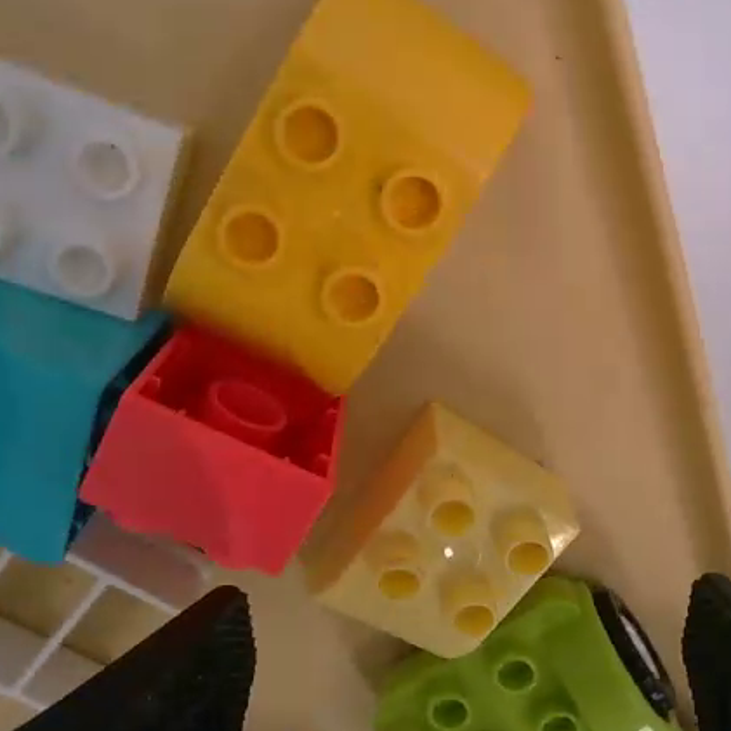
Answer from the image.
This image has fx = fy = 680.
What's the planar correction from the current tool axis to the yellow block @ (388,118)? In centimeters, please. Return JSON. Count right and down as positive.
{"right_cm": -1.1, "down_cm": -6.3}
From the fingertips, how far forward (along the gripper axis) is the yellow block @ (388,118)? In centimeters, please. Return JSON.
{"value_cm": 2.8}
